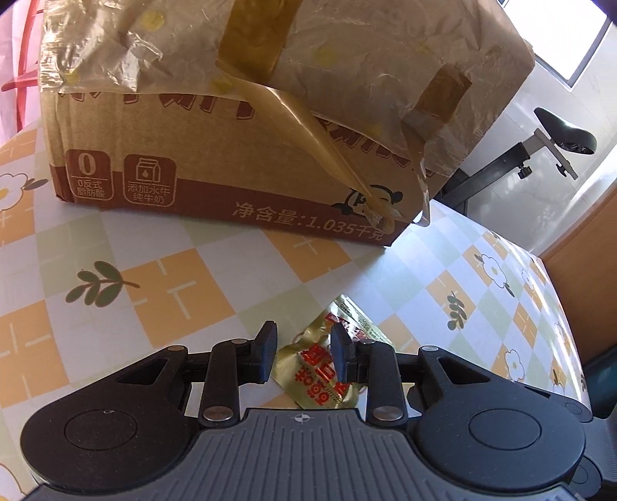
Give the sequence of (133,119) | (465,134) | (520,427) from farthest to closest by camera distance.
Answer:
(465,134) > (133,119) > (520,427)

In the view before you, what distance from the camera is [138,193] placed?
0.525 feet

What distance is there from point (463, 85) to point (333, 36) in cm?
8.3

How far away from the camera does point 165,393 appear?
64 millimetres

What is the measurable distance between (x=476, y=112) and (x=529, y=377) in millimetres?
283

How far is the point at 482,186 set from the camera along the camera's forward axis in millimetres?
799

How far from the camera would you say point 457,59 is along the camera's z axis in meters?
0.111

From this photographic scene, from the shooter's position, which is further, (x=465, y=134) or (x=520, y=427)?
(x=465, y=134)

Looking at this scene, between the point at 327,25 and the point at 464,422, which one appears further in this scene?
the point at 327,25

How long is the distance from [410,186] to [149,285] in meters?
0.186

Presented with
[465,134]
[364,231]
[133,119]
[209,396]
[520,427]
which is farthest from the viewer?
[364,231]

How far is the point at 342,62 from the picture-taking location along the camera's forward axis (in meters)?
0.114

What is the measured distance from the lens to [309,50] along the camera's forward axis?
0.107 meters

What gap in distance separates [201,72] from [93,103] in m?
0.063

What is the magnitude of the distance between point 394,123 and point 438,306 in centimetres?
16.6

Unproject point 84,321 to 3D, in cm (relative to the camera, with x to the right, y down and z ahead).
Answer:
(-11.9, 3.4, 12.2)

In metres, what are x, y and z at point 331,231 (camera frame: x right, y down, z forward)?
(0.023, -0.022, 0.222)

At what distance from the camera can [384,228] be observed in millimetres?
227

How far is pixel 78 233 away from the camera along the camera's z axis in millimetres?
147

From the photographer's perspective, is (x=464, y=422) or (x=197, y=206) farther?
(x=197, y=206)

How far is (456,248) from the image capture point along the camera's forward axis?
0.313 meters

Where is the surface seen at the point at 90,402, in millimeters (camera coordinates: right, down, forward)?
(-55, 37, 53)

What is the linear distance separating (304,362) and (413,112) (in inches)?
6.07
